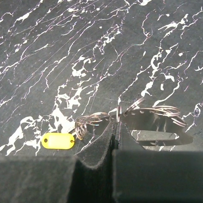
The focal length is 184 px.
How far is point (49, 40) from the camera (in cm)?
34.2
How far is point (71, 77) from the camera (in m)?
0.305
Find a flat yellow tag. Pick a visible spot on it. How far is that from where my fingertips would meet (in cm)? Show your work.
Where the fingertips would meet: at (117, 125), depth ≈ 14.9 cm
Flat yellow tag: at (58, 140), depth ≈ 26.1 cm
Ahead = object depth - fingertip depth = 26.1 - 14.9 = 11.2 cm
Right of the fingertips ≈ -9.0 cm
Down from the fingertips ≈ 3.6 cm
Total distance = sqrt(ahead^2 + right^2 + down^2) = sqrt(11.2^2 + (-9.0)^2 + 3.6^2) = 14.8 cm
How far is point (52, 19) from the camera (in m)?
0.363
